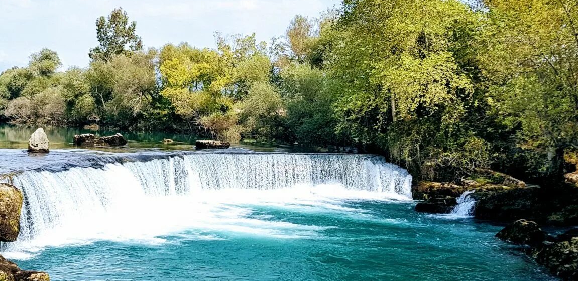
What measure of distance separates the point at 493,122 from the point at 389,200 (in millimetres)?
5840

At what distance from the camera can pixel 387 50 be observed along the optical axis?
977 inches

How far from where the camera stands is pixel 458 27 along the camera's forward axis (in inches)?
1000

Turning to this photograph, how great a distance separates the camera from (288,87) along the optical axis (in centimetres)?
4152

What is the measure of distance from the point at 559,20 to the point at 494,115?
19.3ft

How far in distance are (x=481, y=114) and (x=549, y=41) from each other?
7148 millimetres

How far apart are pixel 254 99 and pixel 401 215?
23.9m

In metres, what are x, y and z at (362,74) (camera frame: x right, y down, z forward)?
(3.29, -3.01, 25.95)

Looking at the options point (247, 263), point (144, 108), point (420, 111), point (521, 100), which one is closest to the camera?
point (247, 263)

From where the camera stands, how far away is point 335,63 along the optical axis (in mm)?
29070

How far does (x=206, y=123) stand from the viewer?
44.3 meters

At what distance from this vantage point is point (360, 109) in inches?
1063

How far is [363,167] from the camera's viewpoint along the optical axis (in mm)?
24385

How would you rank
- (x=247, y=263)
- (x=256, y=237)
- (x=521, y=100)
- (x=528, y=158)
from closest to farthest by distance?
(x=247, y=263) → (x=256, y=237) → (x=521, y=100) → (x=528, y=158)

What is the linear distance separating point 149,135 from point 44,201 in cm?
3336

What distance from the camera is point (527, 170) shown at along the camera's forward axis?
68.8 feet

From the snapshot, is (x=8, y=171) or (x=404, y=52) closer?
(x=8, y=171)

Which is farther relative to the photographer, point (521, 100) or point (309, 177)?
point (309, 177)

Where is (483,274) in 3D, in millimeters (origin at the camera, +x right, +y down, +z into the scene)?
(3933, 2737, 11630)

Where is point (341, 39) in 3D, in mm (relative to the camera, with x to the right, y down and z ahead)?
(2884, -5607, 31821)

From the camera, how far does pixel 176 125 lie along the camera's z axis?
168 ft

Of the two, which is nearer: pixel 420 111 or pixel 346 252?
pixel 346 252

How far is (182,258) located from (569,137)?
12.5 meters
